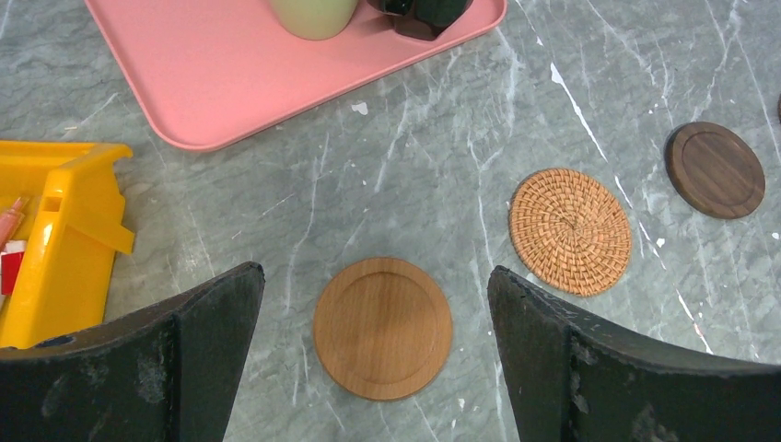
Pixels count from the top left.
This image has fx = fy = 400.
Input: How far does the hand have to reach forward to get level with the pink tray located at (223, 75), in cm? Reply in plain English.
Output: The axial distance from the jaws to the pink tray located at (223, 75) is 18.9 centimetres.
Input: Estimate the straight-line distance from the gripper tips to the yellow bin located at (58, 172). (Unit: cm) Reply in plain English.
Output: The distance from the fingertips to the yellow bin located at (58, 172) is 15.7 centimetres.
Input: Give the depth of the smooth wood coaster located at (383, 322) relative to the camera. (Unit: cm) Reply in plain English.
Output: The smooth wood coaster located at (383, 322) lies at roughly 25.6 centimetres from the camera.
Input: Where is the pink tray located at (223, 75) left-right relative to the gripper fingers, and how far, in cm? Reply in plain English.
Output: Centering the tool tip on the pink tray located at (223, 75) calls for a sideways translation of 12.0 centimetres left.
